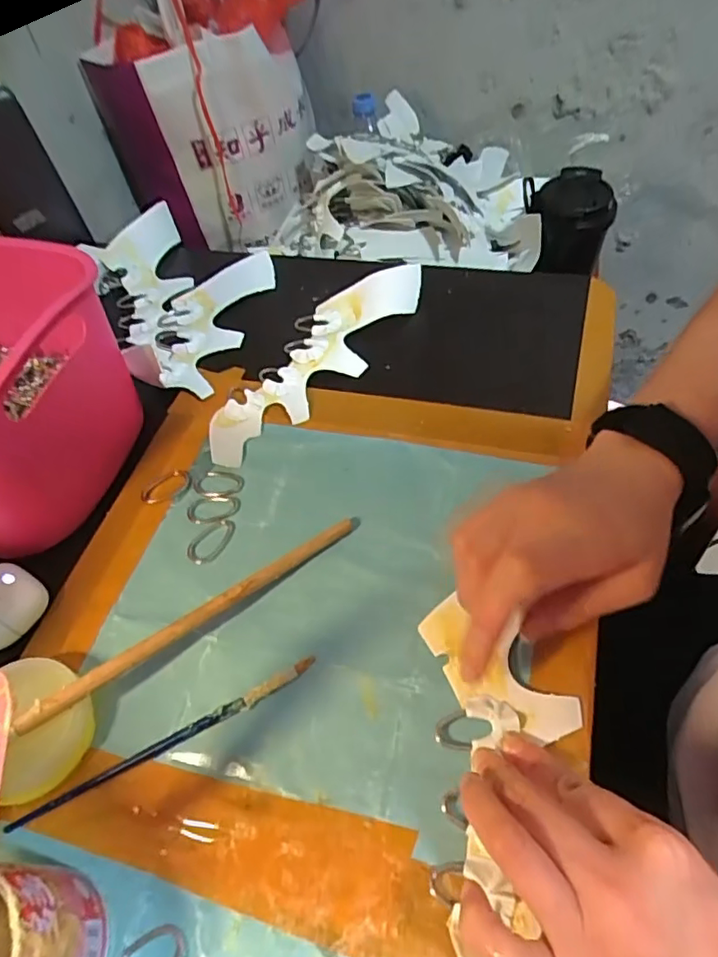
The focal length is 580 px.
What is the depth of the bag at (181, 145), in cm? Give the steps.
Opposite edges: (102, 122), (314, 122)
True size across the view ≈ 27.0 cm
Size in pixels = 314 - 102 = 212 px
Distance from the camera = focal length * true size / size in pixels = 580 * 27.0 / 212 = 73.9 cm
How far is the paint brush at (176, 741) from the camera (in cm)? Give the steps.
Opposite edges: (7, 833), (312, 663)
True size across the view ≈ 18.2 cm
Size in pixels = sqrt((312 - 7)^2 + (833 - 663)^2) = 349 px
Distance from the camera = focal length * true size / size in pixels = 580 * 18.2 / 349 = 30.2 cm
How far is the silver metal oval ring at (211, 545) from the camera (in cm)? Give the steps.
Opposite edges: (231, 520), (192, 562)
True size across the view ≈ 3.7 cm
Size in pixels = sqrt((231 - 192)^2 + (562 - 520)^2) = 57 px
Distance from the camera = focal length * true size / size in pixels = 580 * 3.7 / 57 = 37.6 cm
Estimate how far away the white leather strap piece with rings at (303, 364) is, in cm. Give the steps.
Opposite edges: (411, 265), (219, 466)
True size across the view ≈ 22.2 cm
Size in pixels = sqrt((411 - 219)^2 + (466 - 265)^2) = 278 px
Distance from the camera = focal length * true size / size in pixels = 580 * 22.2 / 278 = 46.3 cm
